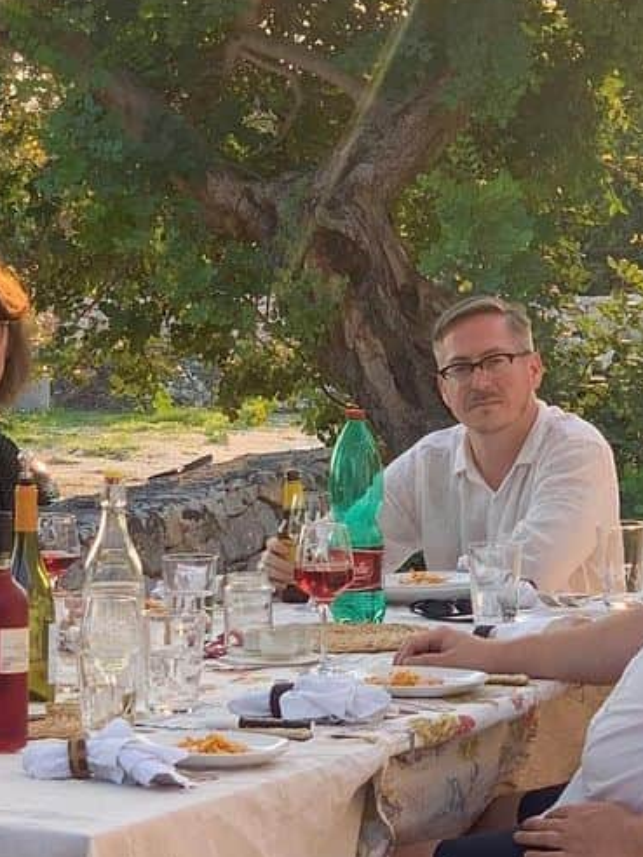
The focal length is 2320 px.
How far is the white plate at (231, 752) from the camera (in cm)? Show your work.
Edges: (178, 754), (289, 746)
True size ≈ 14.6 cm
Size in the image = √((289 − 178)² + (754 − 746)²) = 111 px
Depth = focal length × true size ÷ size in the image = 2320 × 14.6 ÷ 111 = 305.2 cm
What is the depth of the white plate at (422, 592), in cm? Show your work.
Edges: (384, 591), (470, 594)
True size ≈ 18.4 cm
Size in the image = √((470 − 384)² + (594 − 591)²) = 86 px
Depth = focal length × true size ÷ size in the image = 2320 × 18.4 ÷ 86 = 496.4 cm
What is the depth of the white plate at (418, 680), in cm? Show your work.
Edges: (364, 681), (484, 686)
True size ≈ 18.9 cm
Size in the image = √((484 − 364)² + (686 − 681)²) = 120 px
Depth = focal length × true size ÷ size in the image = 2320 × 18.9 ÷ 120 = 365.4 cm
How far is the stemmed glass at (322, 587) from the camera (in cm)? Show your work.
Edges: (323, 517), (323, 668)
True size ≈ 25.1 cm
Size in the image = 668 − 517 = 151 px
Depth = focal length × true size ÷ size in the image = 2320 × 25.1 ÷ 151 = 385.6 cm
